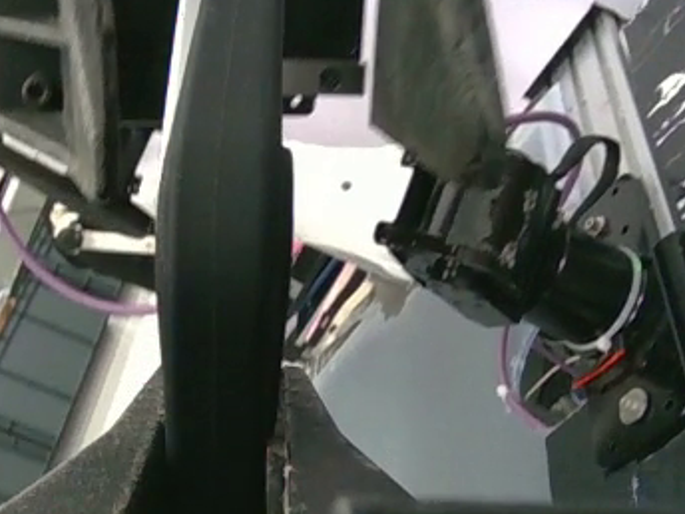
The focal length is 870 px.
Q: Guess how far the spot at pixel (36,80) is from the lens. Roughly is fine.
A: 19cm
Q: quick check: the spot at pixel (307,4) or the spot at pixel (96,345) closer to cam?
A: The spot at pixel (307,4)
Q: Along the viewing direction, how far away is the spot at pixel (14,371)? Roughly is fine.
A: 255cm
